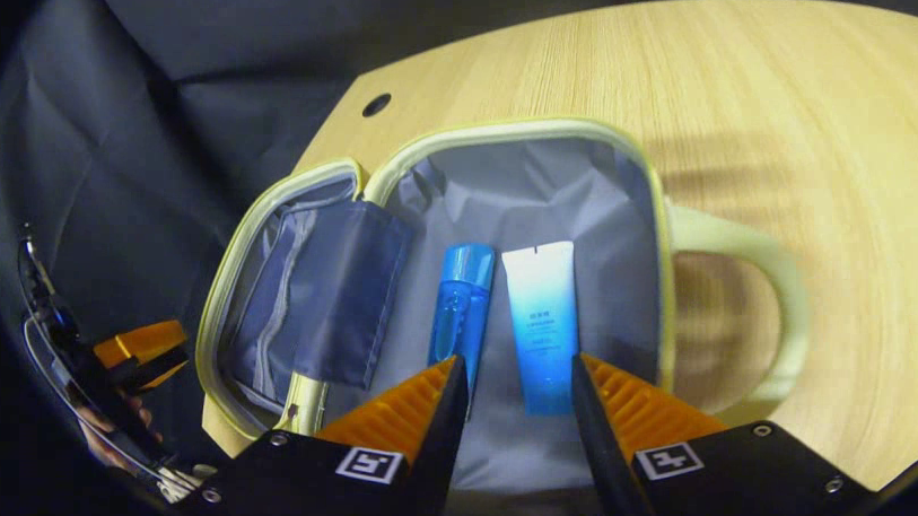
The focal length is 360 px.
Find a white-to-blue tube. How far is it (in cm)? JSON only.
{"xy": [541, 322], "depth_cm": 20.0}
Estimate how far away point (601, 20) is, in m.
0.39
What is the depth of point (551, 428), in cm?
16.7
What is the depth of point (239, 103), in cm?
52.6
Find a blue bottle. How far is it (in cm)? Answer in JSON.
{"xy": [460, 316], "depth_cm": 21.7}
